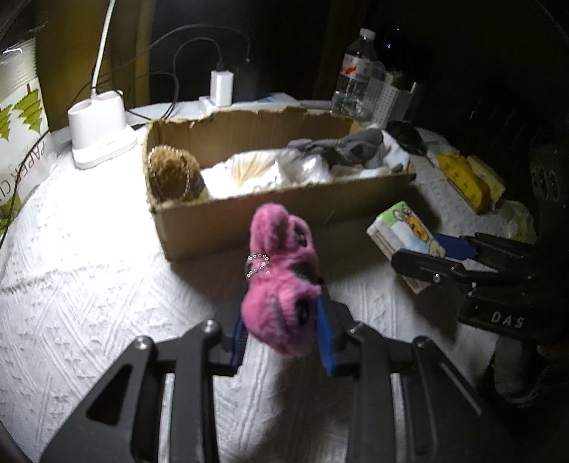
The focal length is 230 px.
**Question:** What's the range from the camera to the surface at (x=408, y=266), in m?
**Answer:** Depth: 0.138 m.

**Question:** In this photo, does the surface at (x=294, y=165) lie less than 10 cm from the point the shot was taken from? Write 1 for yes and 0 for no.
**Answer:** 0

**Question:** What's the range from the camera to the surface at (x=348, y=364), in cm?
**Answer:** 6.5 cm from the camera.

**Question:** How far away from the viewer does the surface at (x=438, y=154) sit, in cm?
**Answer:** Roughly 42.2 cm from the viewpoint.

